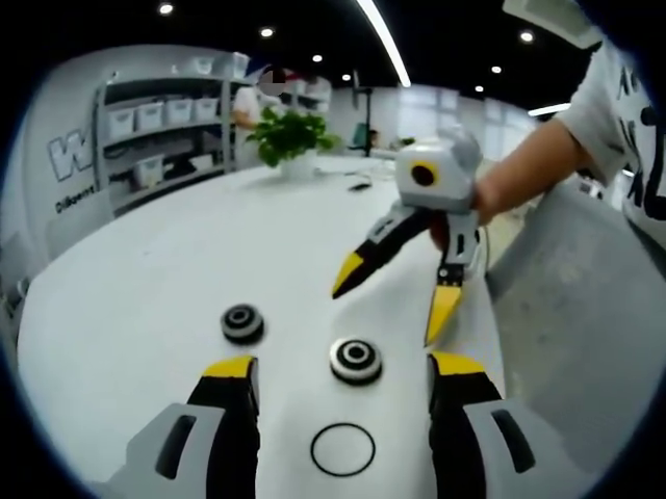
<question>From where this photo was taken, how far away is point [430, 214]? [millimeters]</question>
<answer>Close to 215 mm.</answer>
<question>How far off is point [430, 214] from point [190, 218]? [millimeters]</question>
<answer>Approximately 556 mm.</answer>
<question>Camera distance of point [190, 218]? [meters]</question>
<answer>Approximately 0.48 m.</answer>
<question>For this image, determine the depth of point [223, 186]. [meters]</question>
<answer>Around 0.81 m.</answer>
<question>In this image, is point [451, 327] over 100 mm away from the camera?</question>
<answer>yes</answer>
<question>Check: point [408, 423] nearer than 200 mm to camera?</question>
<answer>yes</answer>
